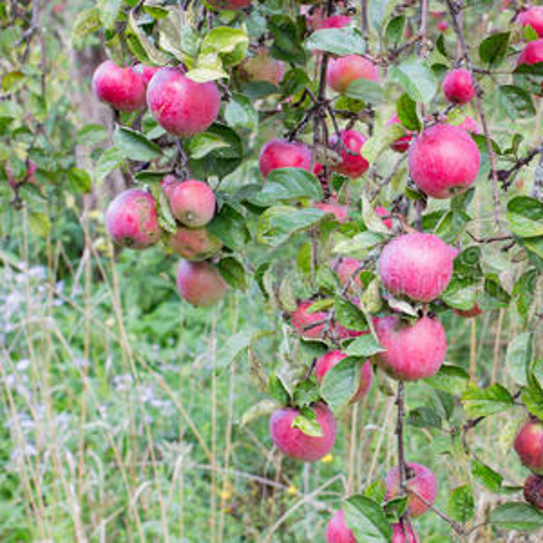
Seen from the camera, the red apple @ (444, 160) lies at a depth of 96.4 centimetres.
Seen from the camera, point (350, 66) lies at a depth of 124.2 centimetres.
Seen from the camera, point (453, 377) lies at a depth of 109.8 centimetres.
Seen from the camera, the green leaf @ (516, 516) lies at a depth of 110.0 centimetres.
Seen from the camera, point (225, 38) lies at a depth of 101.3 centimetres.
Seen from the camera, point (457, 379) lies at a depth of 109.8 centimetres.
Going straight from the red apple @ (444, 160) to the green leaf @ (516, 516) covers 35.6 centimetres.
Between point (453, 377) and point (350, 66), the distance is 36.2 centimetres.
